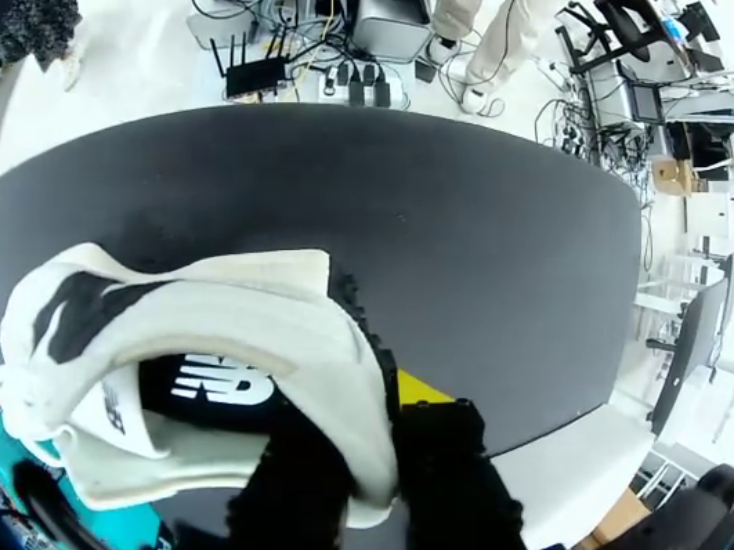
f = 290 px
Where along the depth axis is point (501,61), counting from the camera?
758 millimetres
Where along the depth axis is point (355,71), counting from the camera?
766 millimetres
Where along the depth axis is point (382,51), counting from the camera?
762 millimetres
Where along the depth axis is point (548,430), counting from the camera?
333 millimetres
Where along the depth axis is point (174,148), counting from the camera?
197 millimetres
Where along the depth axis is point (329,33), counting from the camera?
712 millimetres
